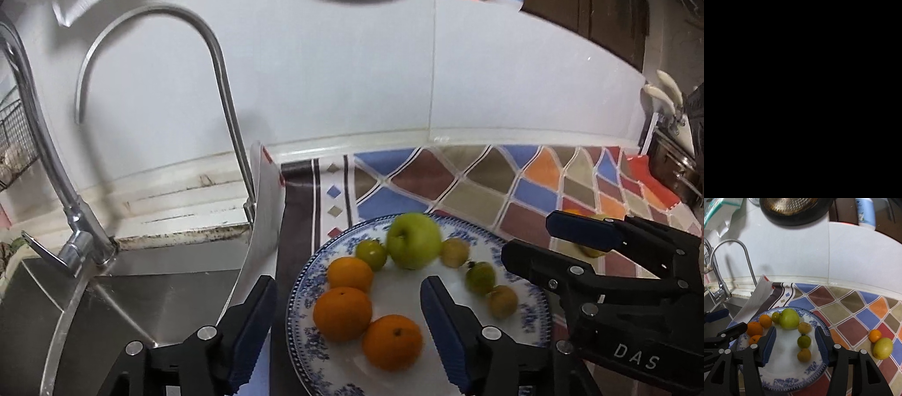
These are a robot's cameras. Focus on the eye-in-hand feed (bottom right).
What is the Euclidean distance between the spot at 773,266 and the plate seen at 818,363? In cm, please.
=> ~33.7 cm
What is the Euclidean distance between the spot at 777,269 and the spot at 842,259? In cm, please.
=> ~23.3 cm
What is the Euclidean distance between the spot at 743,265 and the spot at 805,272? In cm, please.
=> ~29.7 cm
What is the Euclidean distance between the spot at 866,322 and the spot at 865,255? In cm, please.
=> ~19.3 cm
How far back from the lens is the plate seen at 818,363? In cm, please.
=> I'd say 13.6 cm.
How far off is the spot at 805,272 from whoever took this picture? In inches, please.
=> Roughly 12.3 in.
